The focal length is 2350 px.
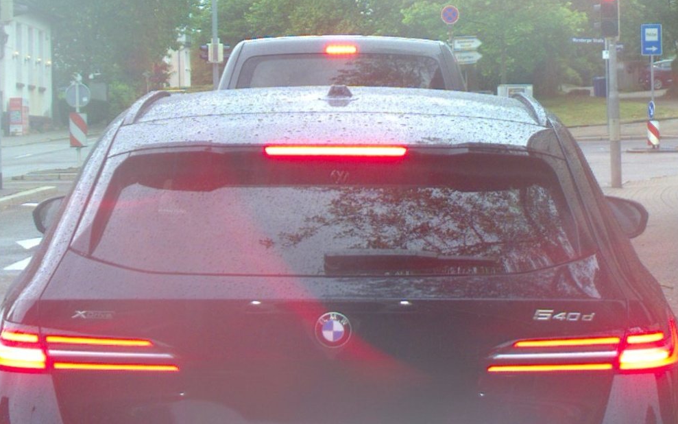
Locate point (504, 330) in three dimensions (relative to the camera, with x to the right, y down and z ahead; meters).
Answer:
(0.38, 0.27, 5.35)

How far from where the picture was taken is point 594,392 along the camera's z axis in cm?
537

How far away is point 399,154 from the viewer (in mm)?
5300

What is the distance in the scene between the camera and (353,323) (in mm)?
5306

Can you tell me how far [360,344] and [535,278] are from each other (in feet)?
1.38

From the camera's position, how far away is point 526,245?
530cm

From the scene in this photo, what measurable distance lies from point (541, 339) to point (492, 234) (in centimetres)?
29

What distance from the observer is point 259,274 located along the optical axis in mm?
5371

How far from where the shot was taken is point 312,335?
5322 millimetres

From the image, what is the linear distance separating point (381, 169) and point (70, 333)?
0.84 metres

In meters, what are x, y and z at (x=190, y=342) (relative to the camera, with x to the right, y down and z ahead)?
(-0.34, 0.29, 5.39)

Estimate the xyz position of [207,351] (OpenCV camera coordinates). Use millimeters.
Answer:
(-298, 314, 5368)

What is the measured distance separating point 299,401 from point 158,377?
35cm

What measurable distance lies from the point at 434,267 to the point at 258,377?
47 centimetres

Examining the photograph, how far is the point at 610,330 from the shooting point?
17.4ft

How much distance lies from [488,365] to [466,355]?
6 centimetres

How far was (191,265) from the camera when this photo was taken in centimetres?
533

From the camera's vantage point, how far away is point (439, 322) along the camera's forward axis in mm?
5293
